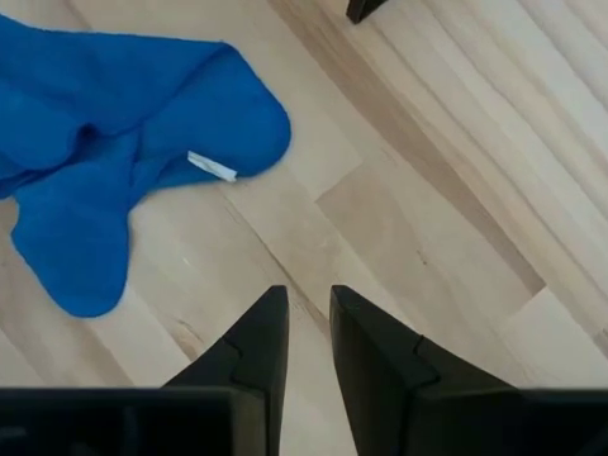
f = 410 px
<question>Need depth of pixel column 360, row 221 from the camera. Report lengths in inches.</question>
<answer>About 11.6 in.</answer>
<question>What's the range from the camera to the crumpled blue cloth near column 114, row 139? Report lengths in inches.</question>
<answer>About 10.5 in.</answer>
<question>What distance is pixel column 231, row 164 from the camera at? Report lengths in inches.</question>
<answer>About 11.2 in.</answer>
